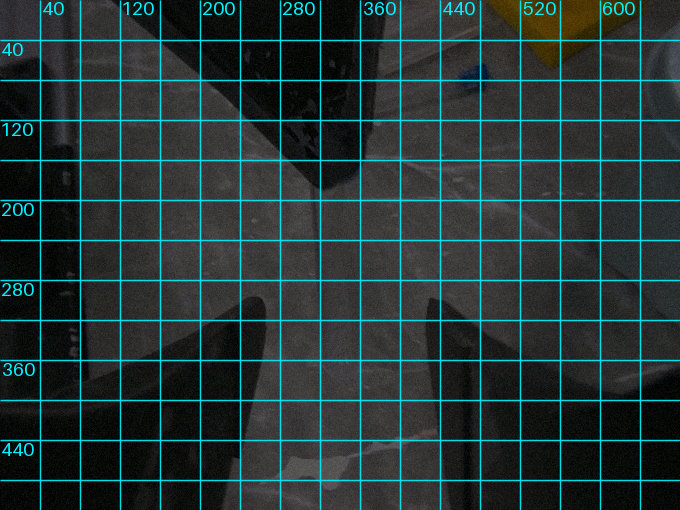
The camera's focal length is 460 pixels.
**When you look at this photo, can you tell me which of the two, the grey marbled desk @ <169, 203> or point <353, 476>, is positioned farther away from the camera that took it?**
The grey marbled desk @ <169, 203>.

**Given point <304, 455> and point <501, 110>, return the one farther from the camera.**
Point <501, 110>.

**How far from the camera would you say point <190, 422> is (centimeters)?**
~8.7 centimeters.

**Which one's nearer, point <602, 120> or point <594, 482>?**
Point <594, 482>.

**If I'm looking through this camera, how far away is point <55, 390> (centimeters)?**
~28.4 centimeters.

